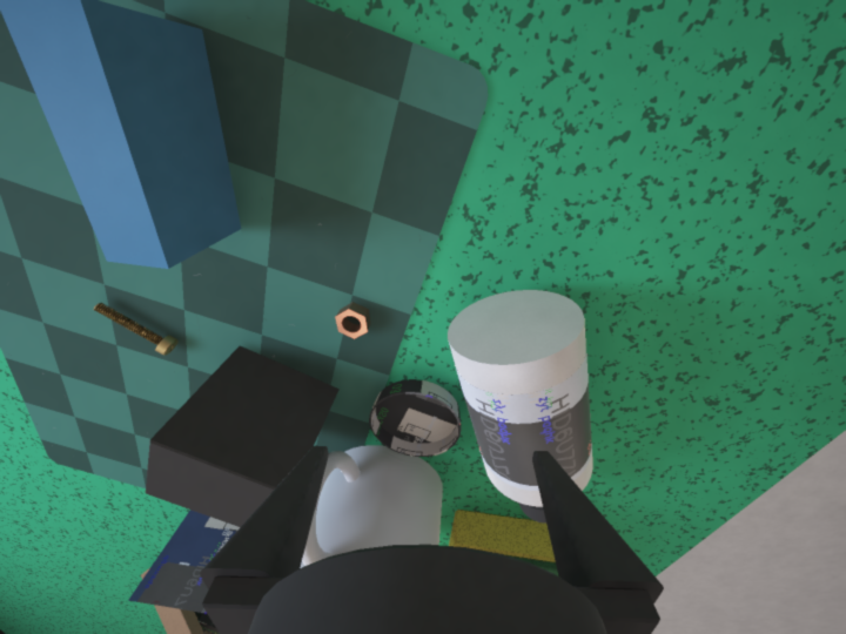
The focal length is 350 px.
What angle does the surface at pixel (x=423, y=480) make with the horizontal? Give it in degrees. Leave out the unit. 90
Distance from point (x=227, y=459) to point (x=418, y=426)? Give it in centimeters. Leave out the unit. 11.1
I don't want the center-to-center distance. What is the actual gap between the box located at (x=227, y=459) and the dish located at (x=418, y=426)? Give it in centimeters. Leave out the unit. 2.3
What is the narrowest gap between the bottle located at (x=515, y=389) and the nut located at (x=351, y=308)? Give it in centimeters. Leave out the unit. 4.7
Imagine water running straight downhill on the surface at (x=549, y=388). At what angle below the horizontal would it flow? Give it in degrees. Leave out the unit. 19
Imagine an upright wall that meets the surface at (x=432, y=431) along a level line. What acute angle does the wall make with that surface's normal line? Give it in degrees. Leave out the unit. 0
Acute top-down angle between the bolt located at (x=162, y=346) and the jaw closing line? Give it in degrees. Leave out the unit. 37
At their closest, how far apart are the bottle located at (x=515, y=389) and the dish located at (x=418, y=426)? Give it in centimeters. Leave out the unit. 1.4
